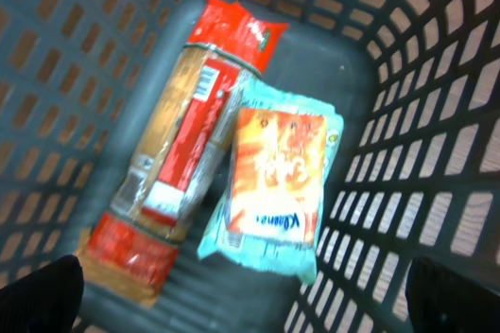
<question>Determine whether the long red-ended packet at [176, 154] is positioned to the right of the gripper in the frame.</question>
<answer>nope</answer>
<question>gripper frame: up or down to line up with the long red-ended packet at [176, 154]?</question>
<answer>down</answer>
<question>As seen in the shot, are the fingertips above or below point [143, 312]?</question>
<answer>above</answer>
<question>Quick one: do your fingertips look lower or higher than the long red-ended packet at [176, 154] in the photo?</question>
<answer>lower</answer>
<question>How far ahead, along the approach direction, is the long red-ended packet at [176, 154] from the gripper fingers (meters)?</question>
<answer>0.182</answer>
